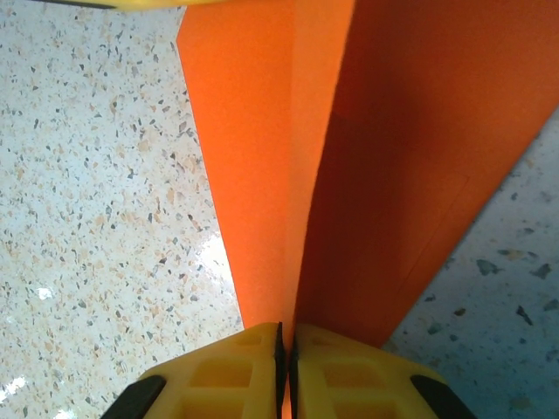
[request] Give me the depth of the surface at (112, 20).
[reply] Around 0.12 m.
[request] Check if the surface at (96, 164) is closer to camera than the surface at (252, 99).
[reply] No
[request] Give the 3D distance separating the surface at (374, 19) and the surface at (280, 250).
[reply] Around 0.06 m, point to point.
